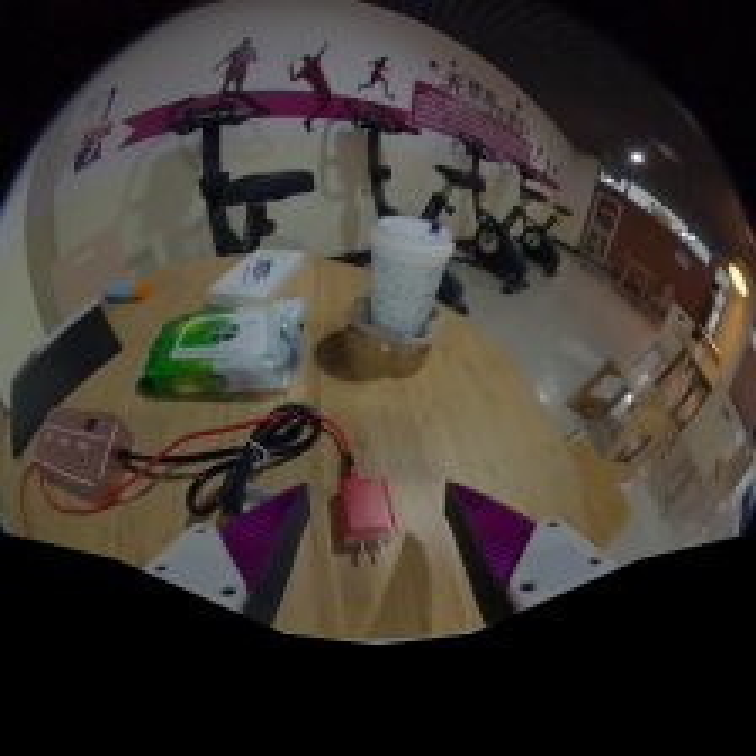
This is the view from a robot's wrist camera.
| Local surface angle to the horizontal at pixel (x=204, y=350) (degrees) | 6 |
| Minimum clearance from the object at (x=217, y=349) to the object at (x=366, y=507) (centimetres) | 11.7 |
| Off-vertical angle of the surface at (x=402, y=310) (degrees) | 3 |
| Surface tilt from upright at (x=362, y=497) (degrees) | 86 |
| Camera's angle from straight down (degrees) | 46 |
